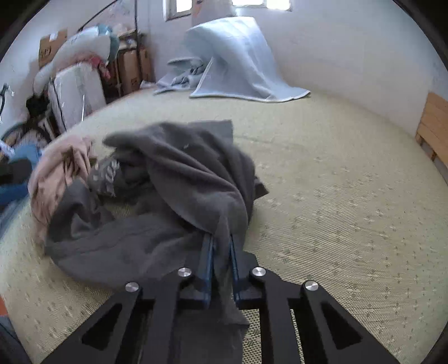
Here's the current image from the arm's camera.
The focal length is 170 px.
distant one of the spot at pixel (x=352, y=129), the spot at pixel (x=221, y=243) = spot at pixel (x=352, y=129)
the spot at pixel (x=349, y=100) depth value (meters) = 0.759
the grey T-shirt @ (x=179, y=179) camera distance (meters) = 0.156
more distant: the spot at pixel (x=257, y=331) or the spot at pixel (x=139, y=83) = spot at pixel (x=139, y=83)
the spot at pixel (x=193, y=176)/the spot at pixel (x=111, y=119) closer to camera = spot at pixel (x=193, y=176)
